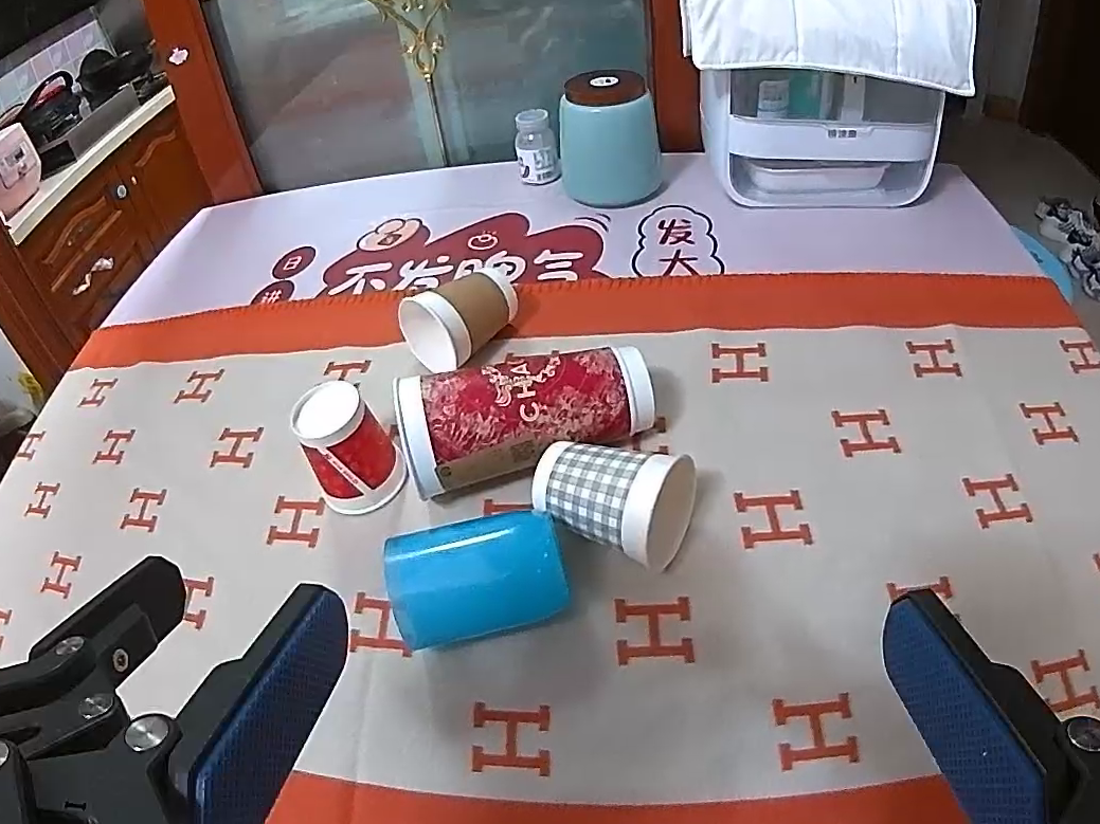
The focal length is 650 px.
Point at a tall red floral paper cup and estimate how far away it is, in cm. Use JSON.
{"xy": [470, 427], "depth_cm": 41.9}
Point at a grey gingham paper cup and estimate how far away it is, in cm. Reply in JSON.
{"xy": [624, 499], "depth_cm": 38.0}
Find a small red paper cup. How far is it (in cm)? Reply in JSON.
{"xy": [347, 446], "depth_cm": 42.2}
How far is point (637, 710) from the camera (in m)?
0.355
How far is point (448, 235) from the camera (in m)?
0.715
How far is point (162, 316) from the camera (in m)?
0.669
